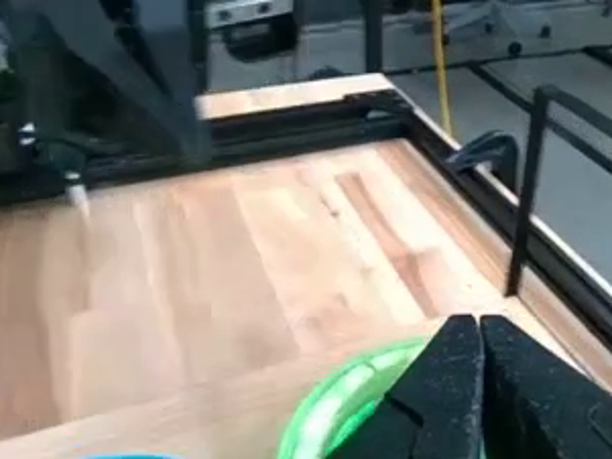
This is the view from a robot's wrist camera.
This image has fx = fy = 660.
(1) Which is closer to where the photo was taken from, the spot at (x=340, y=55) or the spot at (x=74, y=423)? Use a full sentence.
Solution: From the camera's viewpoint, the closer of the spot at (x=340, y=55) and the spot at (x=74, y=423) is the spot at (x=74, y=423).
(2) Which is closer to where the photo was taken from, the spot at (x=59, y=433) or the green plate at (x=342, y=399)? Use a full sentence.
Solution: From the camera's viewpoint, the closer of the spot at (x=59, y=433) and the green plate at (x=342, y=399) is the green plate at (x=342, y=399).
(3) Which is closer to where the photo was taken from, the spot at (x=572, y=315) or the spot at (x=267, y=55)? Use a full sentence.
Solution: From the camera's viewpoint, the closer of the spot at (x=572, y=315) and the spot at (x=267, y=55) is the spot at (x=267, y=55).
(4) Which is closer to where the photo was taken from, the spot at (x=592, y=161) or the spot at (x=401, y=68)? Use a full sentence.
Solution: From the camera's viewpoint, the closer of the spot at (x=592, y=161) and the spot at (x=401, y=68) is the spot at (x=592, y=161).
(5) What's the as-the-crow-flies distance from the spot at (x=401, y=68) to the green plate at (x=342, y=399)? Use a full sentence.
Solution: Going straight from the spot at (x=401, y=68) to the green plate at (x=342, y=399) covers 302.6 centimeters.
